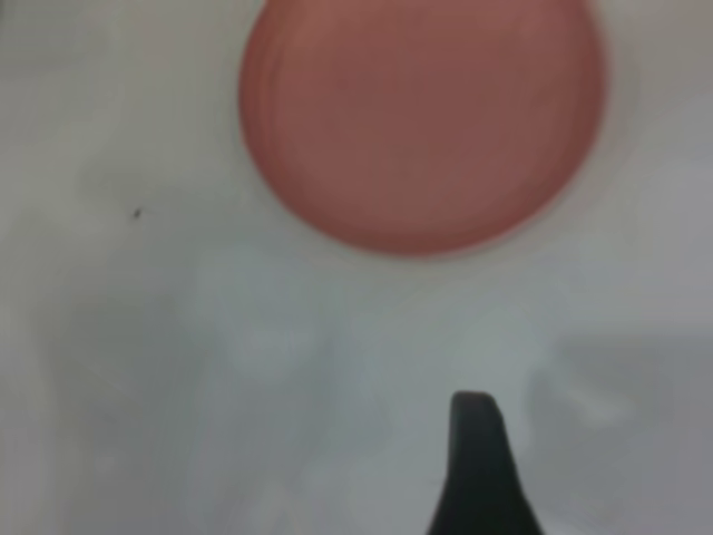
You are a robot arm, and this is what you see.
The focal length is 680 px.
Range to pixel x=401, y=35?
About 39.6 cm from the camera.
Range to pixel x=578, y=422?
About 33.7 cm from the camera.
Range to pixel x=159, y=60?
About 43.5 cm from the camera.
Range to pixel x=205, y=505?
About 37.7 cm from the camera.
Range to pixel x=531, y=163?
About 36.2 cm from the camera.
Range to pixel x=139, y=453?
About 39.2 cm from the camera.
